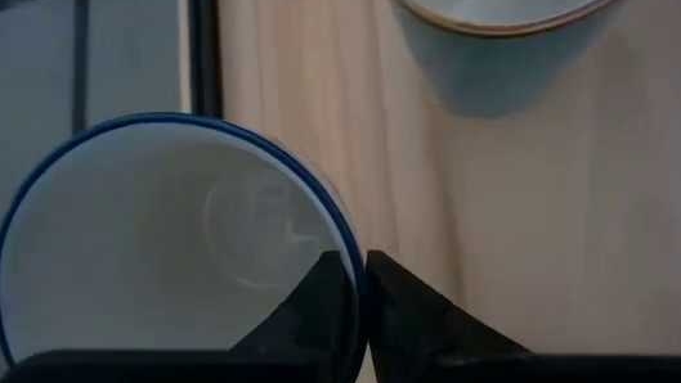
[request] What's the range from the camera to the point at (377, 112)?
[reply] 0.272 m
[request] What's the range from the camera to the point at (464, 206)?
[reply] 0.240 m
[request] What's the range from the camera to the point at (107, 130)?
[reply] 0.106 m
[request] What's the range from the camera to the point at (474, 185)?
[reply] 0.240 m
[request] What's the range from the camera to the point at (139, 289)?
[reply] 0.137 m
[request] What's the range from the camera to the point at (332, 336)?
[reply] 0.064 m
